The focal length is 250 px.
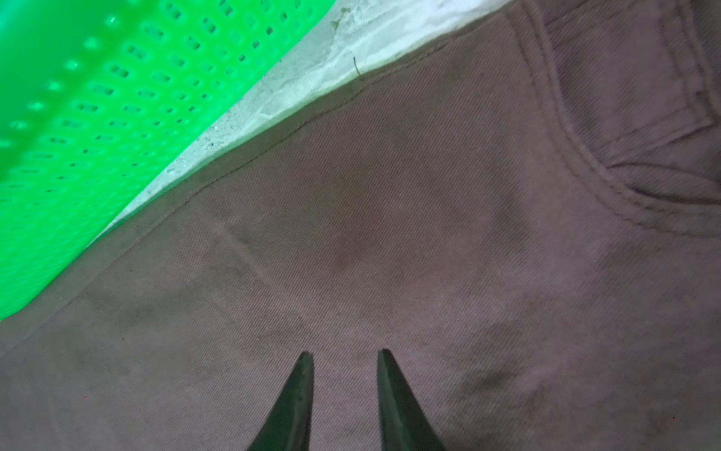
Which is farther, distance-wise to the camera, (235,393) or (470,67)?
(235,393)

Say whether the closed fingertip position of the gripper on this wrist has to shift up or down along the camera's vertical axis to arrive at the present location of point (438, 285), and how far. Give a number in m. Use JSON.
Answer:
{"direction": "up", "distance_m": 0.022}

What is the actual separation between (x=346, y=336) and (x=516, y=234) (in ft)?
0.31

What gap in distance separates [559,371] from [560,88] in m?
0.12

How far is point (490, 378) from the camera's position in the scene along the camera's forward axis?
0.12 metres

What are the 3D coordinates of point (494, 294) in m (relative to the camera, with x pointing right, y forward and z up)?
(0.069, 0.115, -0.031)

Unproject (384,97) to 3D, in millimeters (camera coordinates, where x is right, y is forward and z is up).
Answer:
(20, 123, 57)

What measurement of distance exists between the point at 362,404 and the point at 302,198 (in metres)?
0.11

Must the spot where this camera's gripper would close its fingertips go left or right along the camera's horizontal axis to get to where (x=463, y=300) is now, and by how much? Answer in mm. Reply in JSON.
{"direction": "right", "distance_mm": 58}

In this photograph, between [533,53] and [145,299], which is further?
[145,299]

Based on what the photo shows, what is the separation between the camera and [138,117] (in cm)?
9.0

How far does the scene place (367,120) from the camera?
0.412ft

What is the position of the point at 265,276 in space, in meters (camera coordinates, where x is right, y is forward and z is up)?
(-0.043, 0.139, -0.028)

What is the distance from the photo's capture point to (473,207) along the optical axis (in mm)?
116

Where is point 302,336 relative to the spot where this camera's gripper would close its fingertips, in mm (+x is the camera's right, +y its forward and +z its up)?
(-21, 42, -8)

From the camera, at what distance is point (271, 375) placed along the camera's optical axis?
140mm

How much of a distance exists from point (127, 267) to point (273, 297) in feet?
0.32

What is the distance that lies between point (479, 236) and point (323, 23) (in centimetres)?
12.4

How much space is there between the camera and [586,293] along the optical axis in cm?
10.8

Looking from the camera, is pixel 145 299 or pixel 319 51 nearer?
pixel 319 51

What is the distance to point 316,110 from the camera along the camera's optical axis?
130 millimetres

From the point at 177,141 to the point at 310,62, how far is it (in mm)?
75

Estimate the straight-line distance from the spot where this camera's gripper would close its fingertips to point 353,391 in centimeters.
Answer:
5.0

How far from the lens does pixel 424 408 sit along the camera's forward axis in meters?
0.12

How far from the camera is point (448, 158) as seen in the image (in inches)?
4.66
